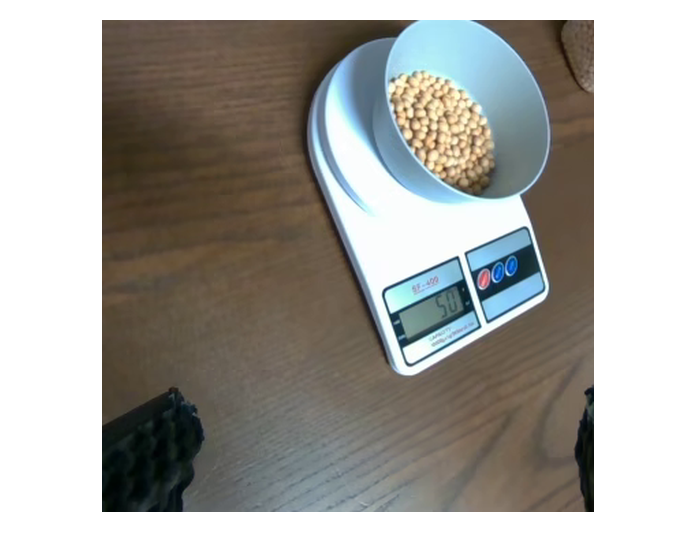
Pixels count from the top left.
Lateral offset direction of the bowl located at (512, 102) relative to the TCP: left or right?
Right
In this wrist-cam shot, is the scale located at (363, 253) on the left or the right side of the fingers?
Left
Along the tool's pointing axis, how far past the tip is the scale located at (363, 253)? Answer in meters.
0.193 meters
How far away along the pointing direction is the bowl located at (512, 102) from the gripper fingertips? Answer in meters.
0.259 meters
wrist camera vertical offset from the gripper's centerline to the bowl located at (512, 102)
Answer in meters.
Up: 0.038 meters
